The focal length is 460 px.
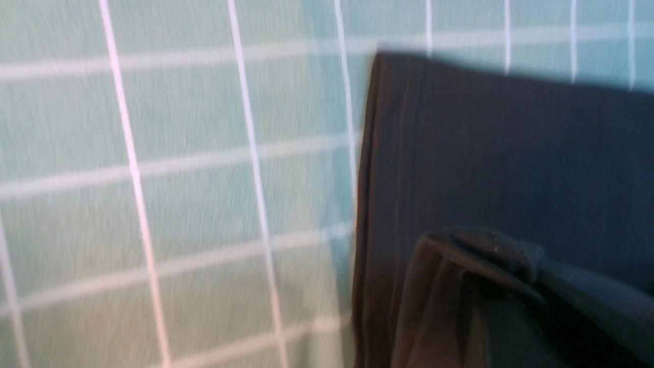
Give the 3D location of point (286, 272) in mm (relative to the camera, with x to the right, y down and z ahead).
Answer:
(-18, 37, 203)

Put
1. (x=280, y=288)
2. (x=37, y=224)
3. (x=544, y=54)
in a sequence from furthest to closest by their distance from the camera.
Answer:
(x=544, y=54), (x=280, y=288), (x=37, y=224)

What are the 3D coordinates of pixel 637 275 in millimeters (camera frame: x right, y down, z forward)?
(186, 52, 278)

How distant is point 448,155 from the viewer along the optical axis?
0.228 meters

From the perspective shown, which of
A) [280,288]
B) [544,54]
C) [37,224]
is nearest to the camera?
[37,224]

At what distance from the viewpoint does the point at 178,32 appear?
0.592 feet

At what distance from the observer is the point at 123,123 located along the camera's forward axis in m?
0.176

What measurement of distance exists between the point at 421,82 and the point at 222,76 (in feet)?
0.305

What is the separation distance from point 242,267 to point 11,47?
11.7 cm

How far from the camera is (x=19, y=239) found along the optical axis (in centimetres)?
16.6

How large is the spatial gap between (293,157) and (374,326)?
0.088 meters

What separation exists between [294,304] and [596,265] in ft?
0.592

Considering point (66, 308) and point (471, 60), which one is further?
point (471, 60)

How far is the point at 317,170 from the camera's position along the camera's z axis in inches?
8.08

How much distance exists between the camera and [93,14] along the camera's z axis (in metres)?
0.169

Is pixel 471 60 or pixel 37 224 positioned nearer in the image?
pixel 37 224

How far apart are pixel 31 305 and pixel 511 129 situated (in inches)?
9.01

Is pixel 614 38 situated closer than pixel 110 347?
No

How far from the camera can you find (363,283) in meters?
0.215

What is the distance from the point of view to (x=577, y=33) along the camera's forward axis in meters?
0.253

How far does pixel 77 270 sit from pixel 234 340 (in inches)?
2.67

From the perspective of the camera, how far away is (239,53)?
0.621 ft

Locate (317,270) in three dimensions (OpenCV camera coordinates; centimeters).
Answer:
(-0.5, 3.7, 20.8)
